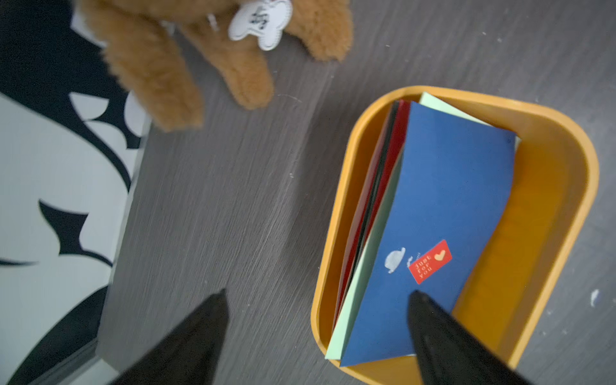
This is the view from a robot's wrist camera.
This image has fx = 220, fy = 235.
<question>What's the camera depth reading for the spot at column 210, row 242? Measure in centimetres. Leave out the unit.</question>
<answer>30.3</answer>
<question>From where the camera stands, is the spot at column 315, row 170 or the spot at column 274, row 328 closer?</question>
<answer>spot at column 315, row 170</answer>
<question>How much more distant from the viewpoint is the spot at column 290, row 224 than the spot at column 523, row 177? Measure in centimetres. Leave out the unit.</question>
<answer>8.4</answer>
